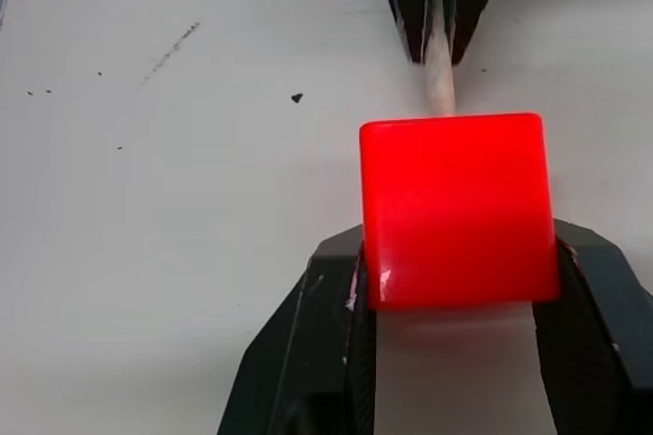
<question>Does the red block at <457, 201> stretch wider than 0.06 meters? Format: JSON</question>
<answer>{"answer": false}</answer>
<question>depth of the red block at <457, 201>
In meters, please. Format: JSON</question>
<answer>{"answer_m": 0.077}</answer>
